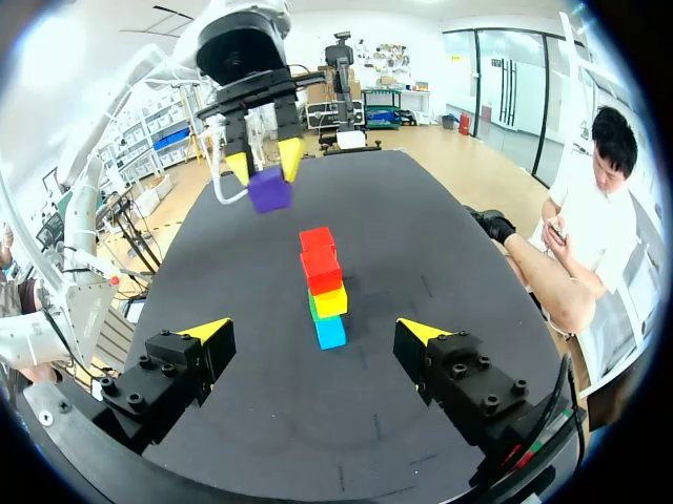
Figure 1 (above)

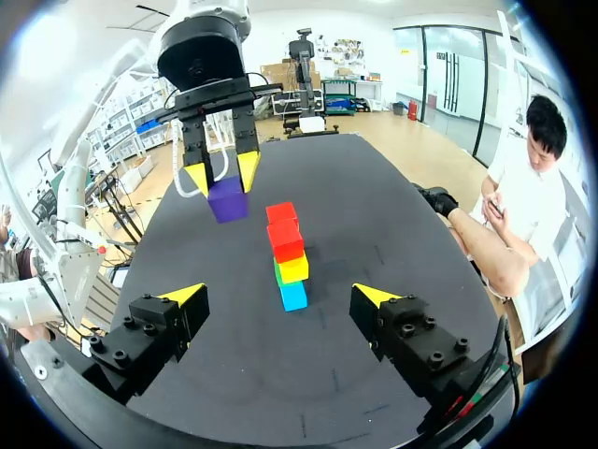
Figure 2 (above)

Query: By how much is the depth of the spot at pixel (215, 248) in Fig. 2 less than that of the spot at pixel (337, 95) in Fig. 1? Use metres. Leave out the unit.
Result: 1.9
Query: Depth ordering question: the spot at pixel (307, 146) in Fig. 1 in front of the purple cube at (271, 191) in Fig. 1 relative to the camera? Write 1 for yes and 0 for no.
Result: 0
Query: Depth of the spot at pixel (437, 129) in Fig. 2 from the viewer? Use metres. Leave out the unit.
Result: 3.0
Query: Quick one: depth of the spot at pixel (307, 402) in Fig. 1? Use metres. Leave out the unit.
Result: 0.2
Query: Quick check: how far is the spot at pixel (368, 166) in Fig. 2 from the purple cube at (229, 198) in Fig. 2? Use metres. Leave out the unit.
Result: 0.4
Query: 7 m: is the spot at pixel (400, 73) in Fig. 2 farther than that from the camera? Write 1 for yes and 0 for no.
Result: 0
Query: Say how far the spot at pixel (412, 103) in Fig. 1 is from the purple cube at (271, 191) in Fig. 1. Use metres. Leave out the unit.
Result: 5.1
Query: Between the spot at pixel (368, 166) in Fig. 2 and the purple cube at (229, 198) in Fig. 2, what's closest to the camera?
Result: purple cube at (229, 198) in Fig. 2
